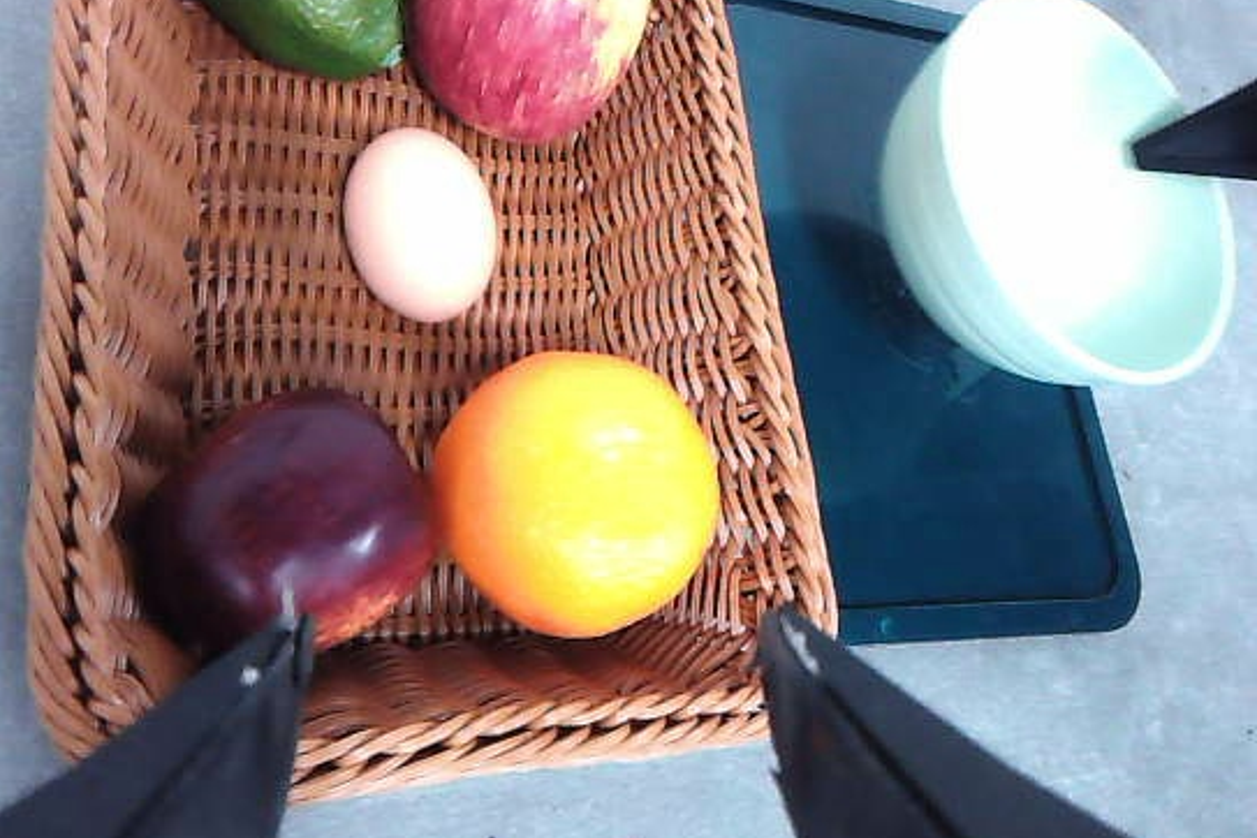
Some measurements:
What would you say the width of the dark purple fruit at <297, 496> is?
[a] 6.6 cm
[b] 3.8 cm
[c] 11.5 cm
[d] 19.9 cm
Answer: [a]
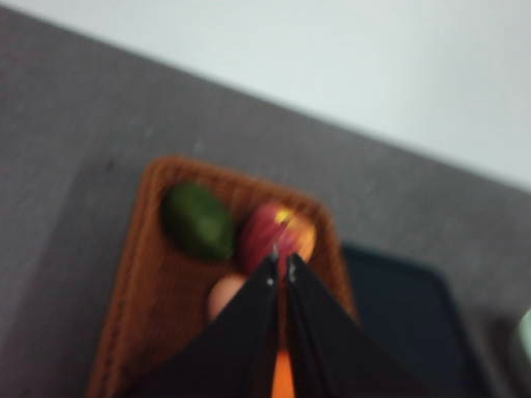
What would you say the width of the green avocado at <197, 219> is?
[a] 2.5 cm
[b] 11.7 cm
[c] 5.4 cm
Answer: [c]
